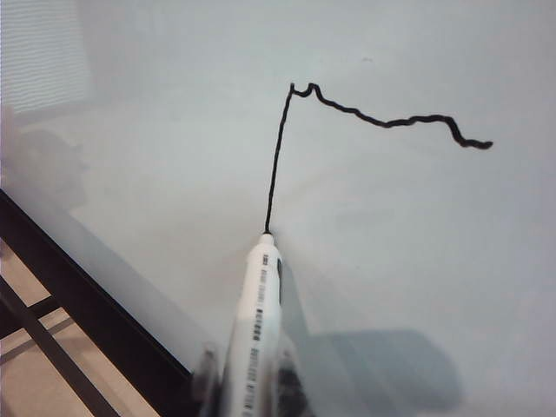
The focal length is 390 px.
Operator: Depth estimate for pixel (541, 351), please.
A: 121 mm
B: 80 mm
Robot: A
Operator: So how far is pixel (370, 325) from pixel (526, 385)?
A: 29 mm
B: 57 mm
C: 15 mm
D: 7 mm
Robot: B
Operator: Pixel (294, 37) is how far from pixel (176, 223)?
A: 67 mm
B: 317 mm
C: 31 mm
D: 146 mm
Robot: D
